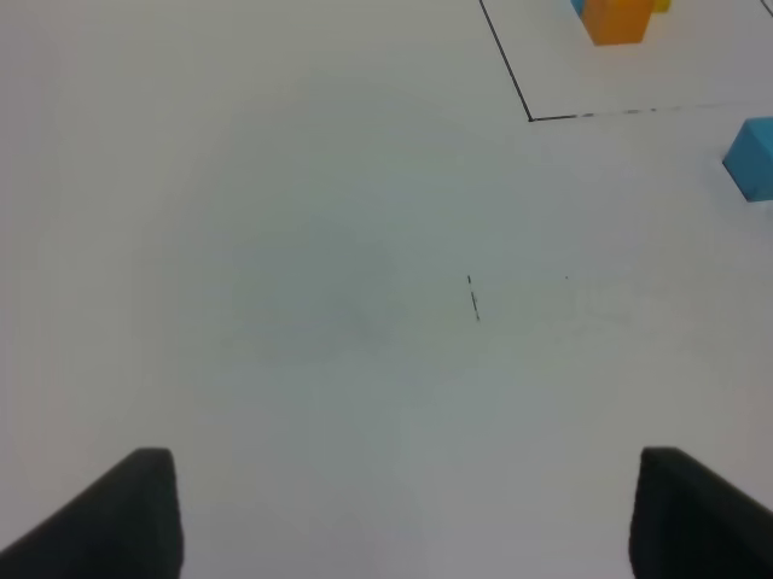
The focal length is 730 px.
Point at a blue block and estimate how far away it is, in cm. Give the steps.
Position in the image: (755, 158)
Edges: (747, 120), (747, 200)
Apparent size = 200 - 120 = 80 px
True size ≈ 5.3 cm
Depth = focal length · true size / apparent size = 730 · 5.3 / 80 = 48.4 cm
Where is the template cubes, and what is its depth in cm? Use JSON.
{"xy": [619, 19], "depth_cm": 57.4}
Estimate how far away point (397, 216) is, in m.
0.476
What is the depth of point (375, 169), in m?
0.500
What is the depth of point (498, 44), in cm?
58.9
